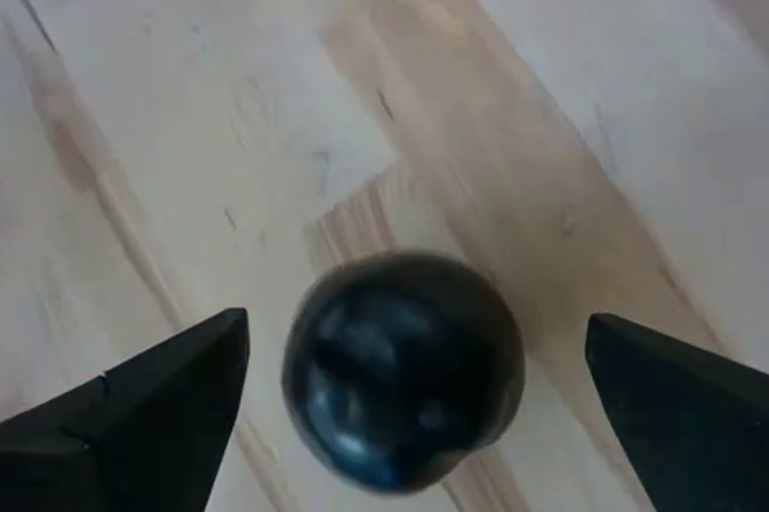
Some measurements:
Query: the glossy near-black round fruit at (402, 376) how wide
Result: 2.2 inches
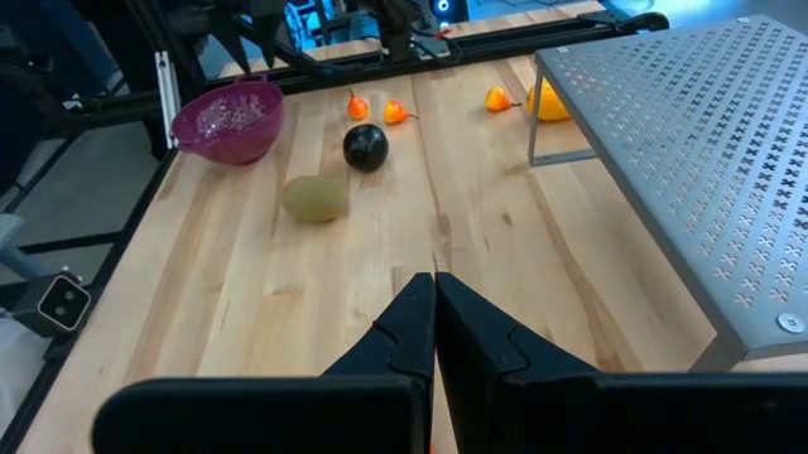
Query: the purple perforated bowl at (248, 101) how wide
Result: 5.5 inches
